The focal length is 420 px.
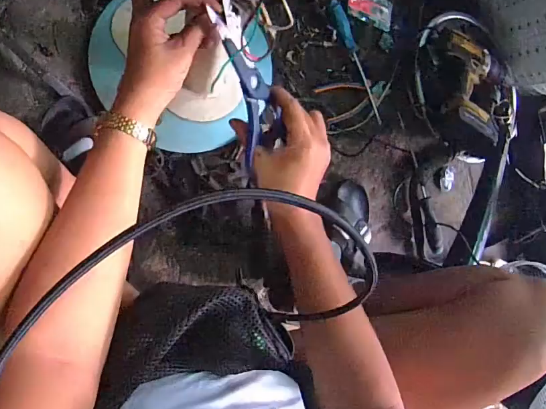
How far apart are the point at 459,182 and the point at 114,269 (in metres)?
0.814

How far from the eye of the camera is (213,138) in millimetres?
654

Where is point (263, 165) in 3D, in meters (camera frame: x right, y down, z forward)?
(-0.010, -0.039, 0.428)

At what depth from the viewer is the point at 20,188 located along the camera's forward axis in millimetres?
269

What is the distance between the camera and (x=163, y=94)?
34.1cm

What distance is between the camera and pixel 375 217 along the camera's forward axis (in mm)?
820

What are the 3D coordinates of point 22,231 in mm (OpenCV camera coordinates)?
(-184, 21, 268)

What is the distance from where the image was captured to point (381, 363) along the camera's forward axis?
35.7 cm

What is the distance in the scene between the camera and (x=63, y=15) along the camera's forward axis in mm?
612

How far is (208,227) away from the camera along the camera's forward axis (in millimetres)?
699

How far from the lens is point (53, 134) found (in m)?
0.606

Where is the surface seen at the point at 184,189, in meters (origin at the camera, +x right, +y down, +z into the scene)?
(-0.143, -0.025, 0.656)

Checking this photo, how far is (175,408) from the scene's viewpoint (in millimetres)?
296
